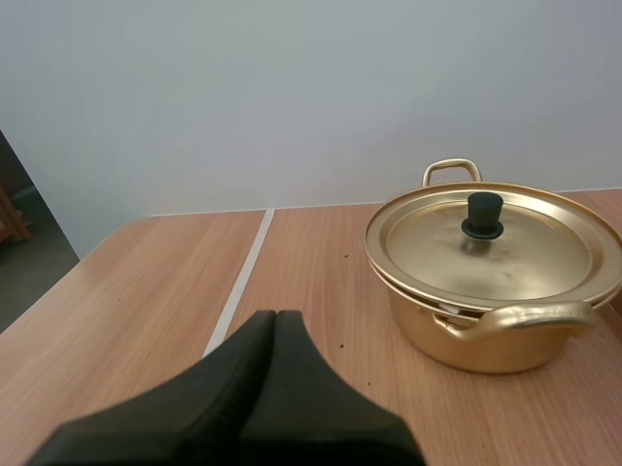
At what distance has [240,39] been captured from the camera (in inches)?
15.89

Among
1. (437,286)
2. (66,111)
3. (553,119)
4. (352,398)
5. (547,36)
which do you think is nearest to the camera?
(352,398)

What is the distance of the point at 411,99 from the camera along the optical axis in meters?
0.421

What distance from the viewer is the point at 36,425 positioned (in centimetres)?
26.1

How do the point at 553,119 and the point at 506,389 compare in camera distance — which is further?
the point at 553,119

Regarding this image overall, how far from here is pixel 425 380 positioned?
25.7 centimetres

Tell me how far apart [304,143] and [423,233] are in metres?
0.230

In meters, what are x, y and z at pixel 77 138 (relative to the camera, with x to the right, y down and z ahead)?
(-0.313, -0.122, 0.486)

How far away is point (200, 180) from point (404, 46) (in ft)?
0.978

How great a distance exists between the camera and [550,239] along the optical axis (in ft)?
0.848

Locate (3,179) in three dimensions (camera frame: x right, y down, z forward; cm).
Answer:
(-176.4, -29.8, 209.9)

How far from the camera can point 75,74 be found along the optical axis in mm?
441

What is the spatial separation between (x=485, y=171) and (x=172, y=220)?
412mm

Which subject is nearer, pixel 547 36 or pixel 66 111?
pixel 547 36

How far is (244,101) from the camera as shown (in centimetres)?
44.0

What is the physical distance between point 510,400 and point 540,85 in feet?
1.080

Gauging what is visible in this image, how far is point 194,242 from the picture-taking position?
0.462 m

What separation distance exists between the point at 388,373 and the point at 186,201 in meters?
0.375

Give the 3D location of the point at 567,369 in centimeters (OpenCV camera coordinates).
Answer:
(16.7, 9.2, 25.1)

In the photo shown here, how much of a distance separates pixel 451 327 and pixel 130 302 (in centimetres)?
30.4

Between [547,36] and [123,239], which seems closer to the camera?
[547,36]

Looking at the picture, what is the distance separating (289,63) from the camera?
41.3cm

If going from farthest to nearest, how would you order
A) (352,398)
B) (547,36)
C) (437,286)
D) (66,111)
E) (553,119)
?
1. (66,111)
2. (553,119)
3. (547,36)
4. (437,286)
5. (352,398)
